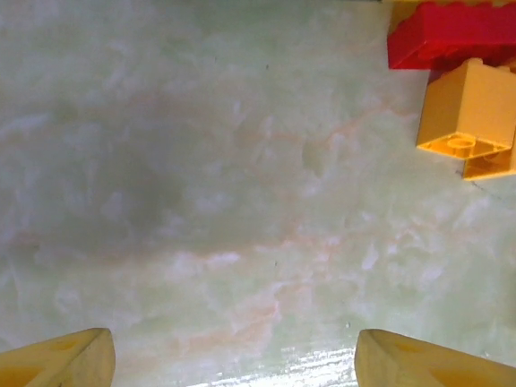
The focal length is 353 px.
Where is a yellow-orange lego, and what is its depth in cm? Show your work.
Location: (467, 116)
Edges: (462, 158), (479, 59)
Span in the image = √((479 − 462)² + (158 − 59)²) = 100 px
Actual span ≈ 5.4 cm
Distance = focal length × actual span / span in the image = 353 × 5.4 / 100 = 19.1 cm
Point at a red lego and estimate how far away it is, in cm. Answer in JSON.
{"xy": [454, 31], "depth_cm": 17.4}
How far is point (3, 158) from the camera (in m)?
0.177
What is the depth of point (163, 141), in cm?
18.6
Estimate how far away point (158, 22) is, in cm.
18.8
